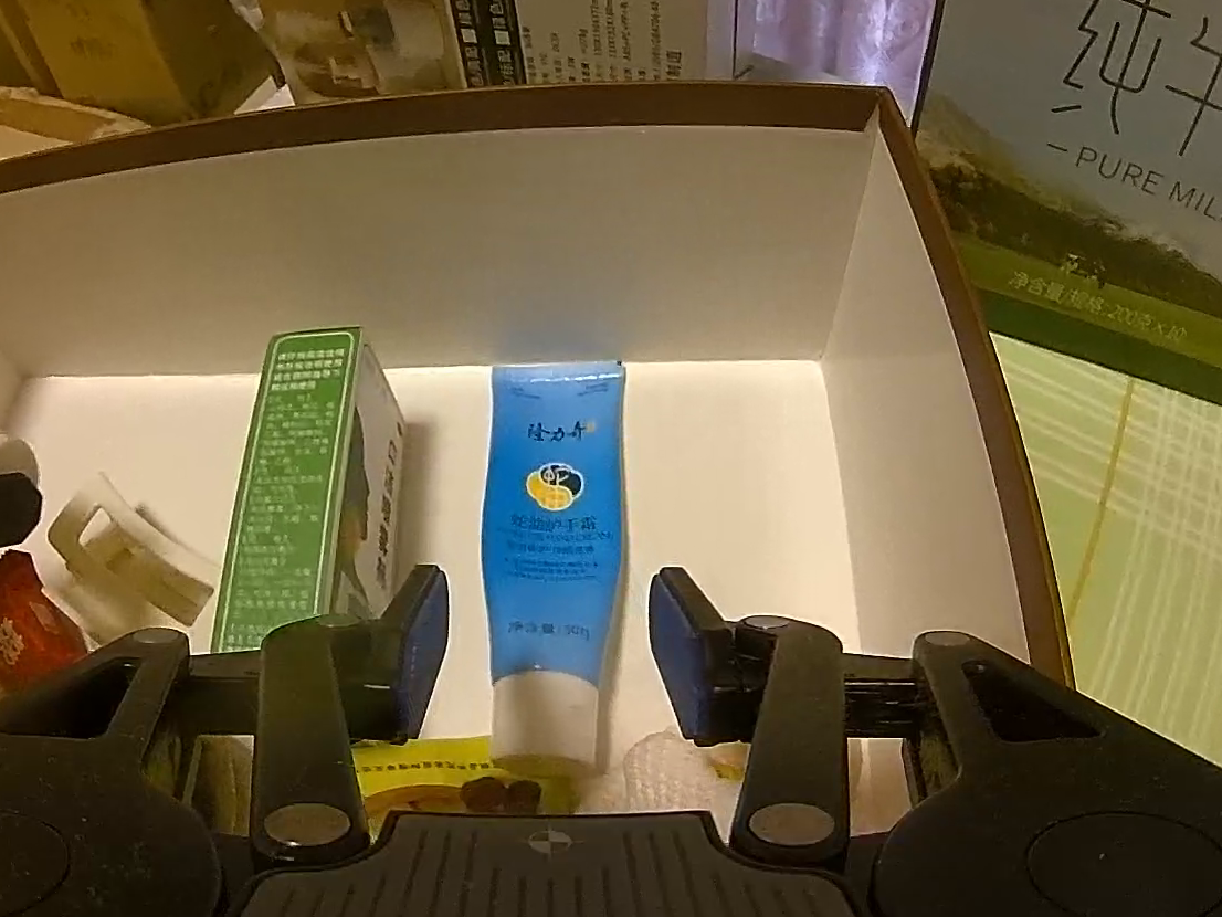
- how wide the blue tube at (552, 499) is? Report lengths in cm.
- Looks like 4.1 cm.
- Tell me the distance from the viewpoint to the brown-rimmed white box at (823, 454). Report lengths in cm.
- It's about 26.4 cm away.
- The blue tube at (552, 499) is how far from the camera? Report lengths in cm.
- I'd estimate 25.6 cm.
